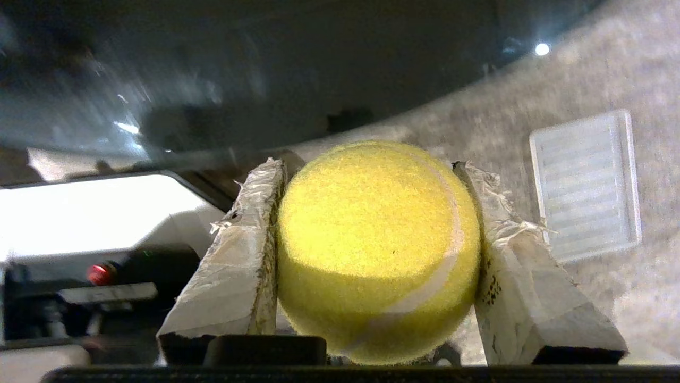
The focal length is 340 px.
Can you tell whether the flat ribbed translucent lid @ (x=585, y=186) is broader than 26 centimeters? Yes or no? No.
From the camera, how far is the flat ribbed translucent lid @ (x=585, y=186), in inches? Around 25.7 inches.
